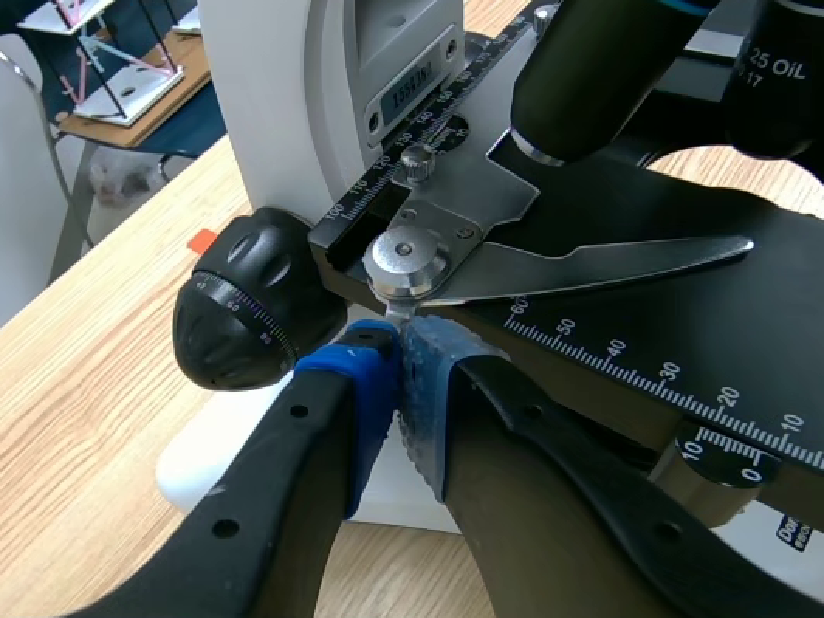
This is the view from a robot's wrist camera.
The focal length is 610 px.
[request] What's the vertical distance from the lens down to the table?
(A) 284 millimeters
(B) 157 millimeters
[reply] (A) 284 millimeters
